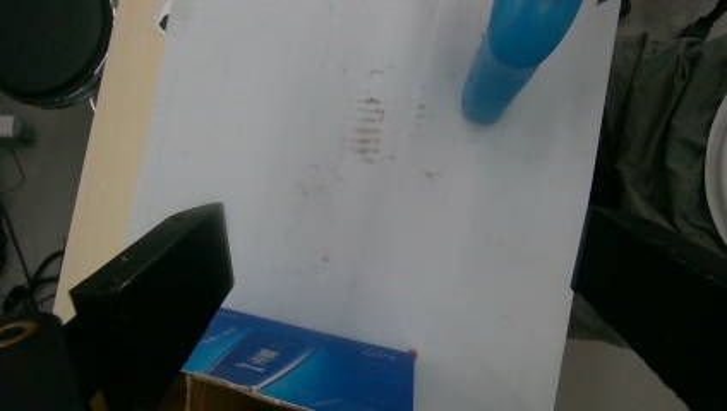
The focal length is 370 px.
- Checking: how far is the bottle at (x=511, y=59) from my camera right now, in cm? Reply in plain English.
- 25.0 centimeters, roughly.
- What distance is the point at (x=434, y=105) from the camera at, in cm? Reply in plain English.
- About 40.2 centimeters.
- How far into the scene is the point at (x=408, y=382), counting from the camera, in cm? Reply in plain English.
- I'd say 31.6 centimeters.
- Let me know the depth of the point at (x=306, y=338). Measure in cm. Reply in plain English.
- Close to 37.5 centimeters.
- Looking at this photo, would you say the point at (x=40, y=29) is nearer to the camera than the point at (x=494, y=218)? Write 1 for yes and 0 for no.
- 0
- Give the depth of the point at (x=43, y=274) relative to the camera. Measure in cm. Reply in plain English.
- 118.5 centimeters, roughly.
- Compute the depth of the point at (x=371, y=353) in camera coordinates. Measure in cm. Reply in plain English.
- Approximately 36.7 centimeters.
